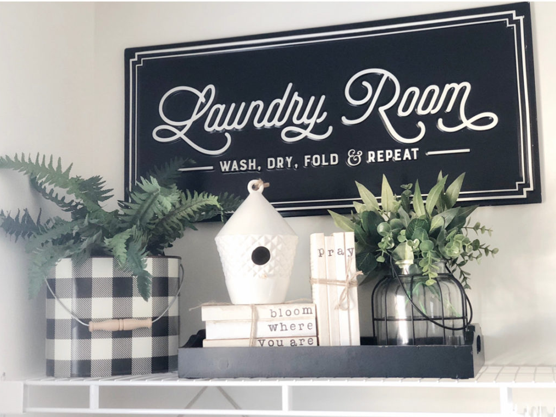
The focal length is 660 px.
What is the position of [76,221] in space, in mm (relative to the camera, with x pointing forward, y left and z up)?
(1296, 395, -26)

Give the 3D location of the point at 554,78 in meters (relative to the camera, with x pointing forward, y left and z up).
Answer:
(1.41, -0.59, 0.28)

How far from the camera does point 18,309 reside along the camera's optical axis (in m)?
1.35

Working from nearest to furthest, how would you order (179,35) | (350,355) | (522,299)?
(350,355), (522,299), (179,35)

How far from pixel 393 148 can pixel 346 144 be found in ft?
0.35

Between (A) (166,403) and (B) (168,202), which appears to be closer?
(B) (168,202)

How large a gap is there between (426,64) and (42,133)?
2.85 ft

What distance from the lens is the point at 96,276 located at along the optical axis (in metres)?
1.28

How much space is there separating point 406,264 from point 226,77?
669 mm

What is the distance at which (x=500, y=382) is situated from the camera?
106cm

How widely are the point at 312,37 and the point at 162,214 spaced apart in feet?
1.85

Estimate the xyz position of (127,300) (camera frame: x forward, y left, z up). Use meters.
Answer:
(1.29, 0.29, -0.18)

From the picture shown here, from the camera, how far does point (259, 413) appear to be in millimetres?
1402

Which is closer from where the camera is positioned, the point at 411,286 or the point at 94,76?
the point at 411,286

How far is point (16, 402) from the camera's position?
1.26 metres

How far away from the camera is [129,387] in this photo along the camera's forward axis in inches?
61.8

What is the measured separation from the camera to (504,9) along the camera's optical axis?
4.74 ft

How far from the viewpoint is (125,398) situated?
157 centimetres

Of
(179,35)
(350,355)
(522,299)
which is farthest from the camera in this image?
(179,35)

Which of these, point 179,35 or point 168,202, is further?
point 179,35

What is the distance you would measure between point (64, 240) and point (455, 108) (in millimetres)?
873

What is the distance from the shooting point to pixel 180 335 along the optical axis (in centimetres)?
152

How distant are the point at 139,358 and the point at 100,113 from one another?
0.68 m
